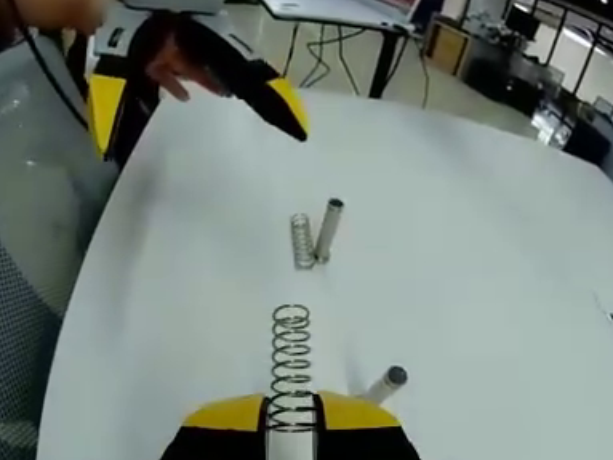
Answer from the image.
depth reading for the loose spring @ <303, 241>: 28.8 cm
closer one (the point at <244, 16>, the point at <367, 292>): The point at <367, 292>
measured depth of the point at <106, 257>: 24.0 cm
